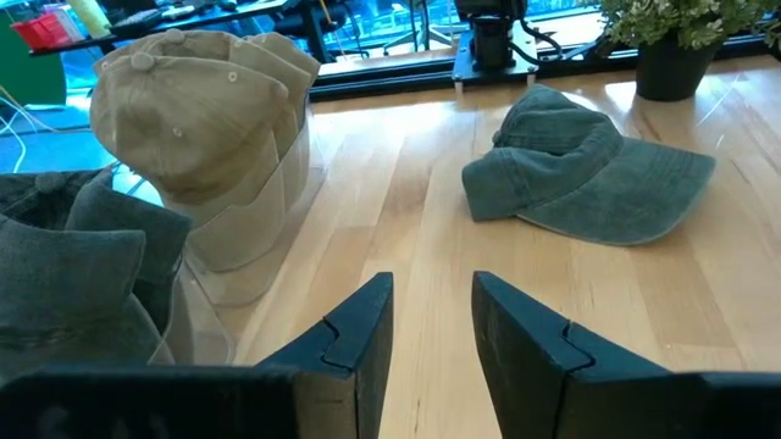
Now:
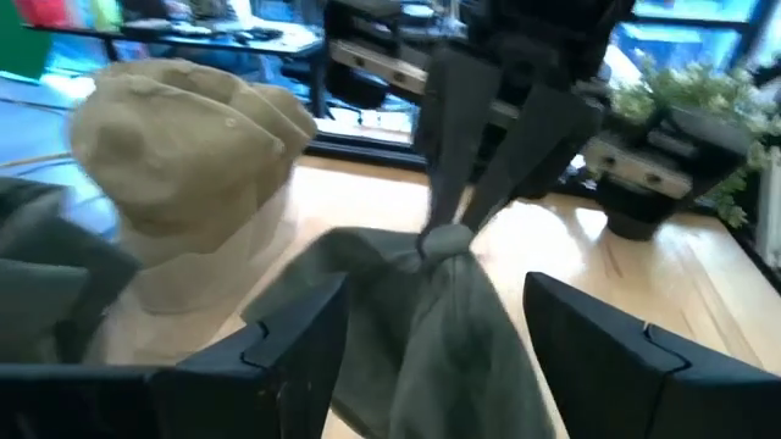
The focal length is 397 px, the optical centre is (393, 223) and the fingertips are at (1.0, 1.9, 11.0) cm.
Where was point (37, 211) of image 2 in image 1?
[90, 189]
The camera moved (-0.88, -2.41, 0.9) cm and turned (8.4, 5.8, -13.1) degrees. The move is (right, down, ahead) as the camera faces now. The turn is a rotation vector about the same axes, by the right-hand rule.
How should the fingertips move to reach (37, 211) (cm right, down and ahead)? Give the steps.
In image 1: (90, 189)
Lens distortion: small
Without the rotation = (90, 189) rotated by (-8.4, -5.8, 13.1) degrees = (37, 169)
Disparity in y = 169 - 211 = -42 px
Pixels from centre = 169 - 223 = -54 px
Depth = (focal length · move down - pixels from centre · move ahead) / disparity = (397 · (-2.41) - (-54) · 0.9) / (-42) = (-956.77 - (-48.6)) / (-42) = -908.17 / (-42) = 21.6 cm
Right of the camera ≈ -19.7 cm
Down from the camera ≈ -0.7 cm
From the fingertips = (right, down, depth) - fingertips = (-19.7, -0.7, 21.6) - (1.0, 1.9, 11.0) = (-20.7, -2.6, 10.6) cm
Between the fingers? no
